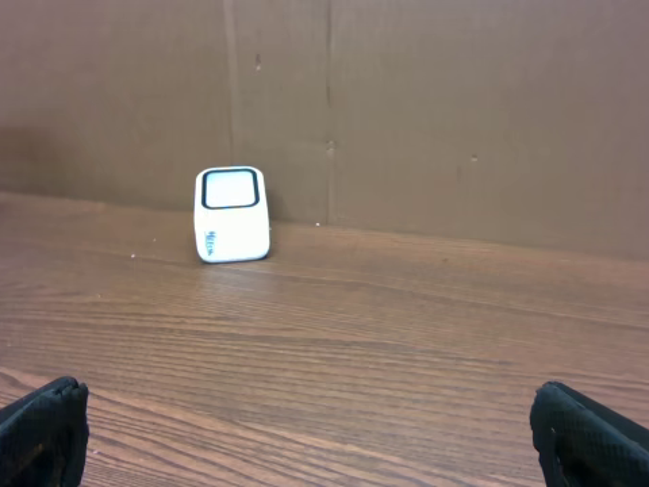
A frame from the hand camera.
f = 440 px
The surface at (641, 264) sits 55.3 centimetres from the camera.
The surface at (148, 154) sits 69.7 centimetres from the camera.
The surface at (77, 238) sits 61.4 centimetres from the camera.
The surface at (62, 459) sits 8.6 centimetres from the camera.
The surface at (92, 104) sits 68.6 centimetres from the camera.
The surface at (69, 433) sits 8.8 centimetres from the camera.
